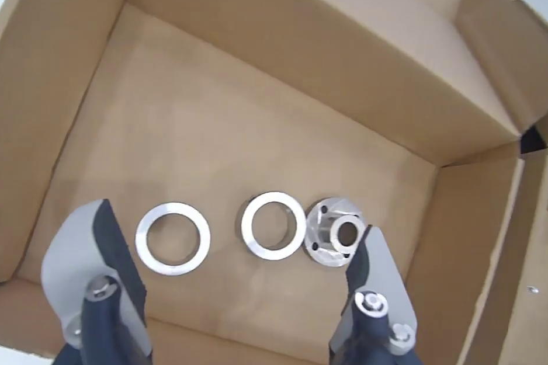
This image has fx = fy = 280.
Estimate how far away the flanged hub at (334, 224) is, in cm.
22.6
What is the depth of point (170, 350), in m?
0.173
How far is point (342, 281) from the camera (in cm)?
23.2
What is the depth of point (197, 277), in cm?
20.4
